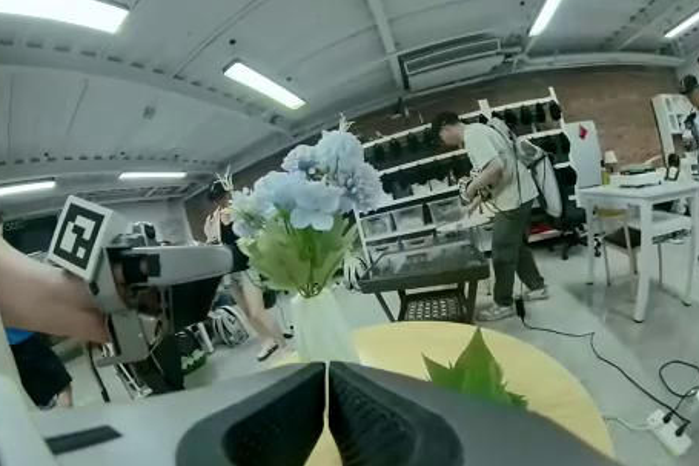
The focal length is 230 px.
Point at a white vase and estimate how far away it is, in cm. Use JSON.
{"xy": [323, 336], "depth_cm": 24.2}
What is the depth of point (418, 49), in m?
2.19
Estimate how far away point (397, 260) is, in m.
1.42
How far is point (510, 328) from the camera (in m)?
1.33
